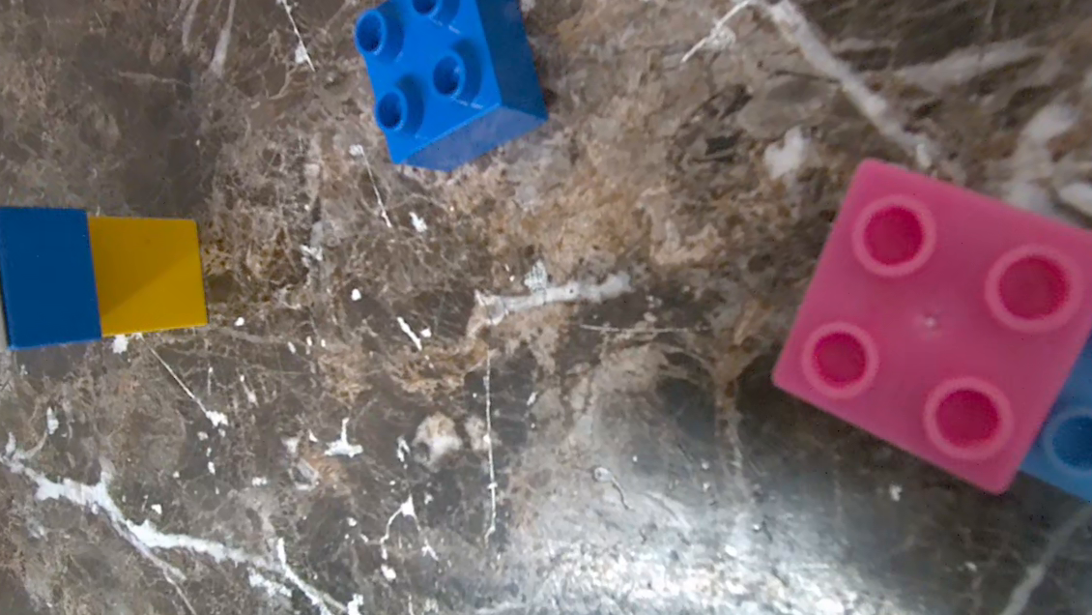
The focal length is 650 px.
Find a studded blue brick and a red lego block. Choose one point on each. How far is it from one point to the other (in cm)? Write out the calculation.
Studded blue brick: pixel (457, 97), depth ≈ 12.9 cm
Red lego block: pixel (954, 302), depth ≈ 8.2 cm
Offset in the image plane ≈ 8.3 cm
Depth offset = 12.9 - 8.2 = 4.7 cm
Total distance = √(offset in the image plane² + depth offset²) = √(8.3² + 4.7²) = 9.5 cm
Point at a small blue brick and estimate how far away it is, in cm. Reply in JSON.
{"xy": [39, 237], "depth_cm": 16.2}
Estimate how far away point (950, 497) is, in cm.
12.0
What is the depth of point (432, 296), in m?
0.169
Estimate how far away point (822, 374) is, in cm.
8.9
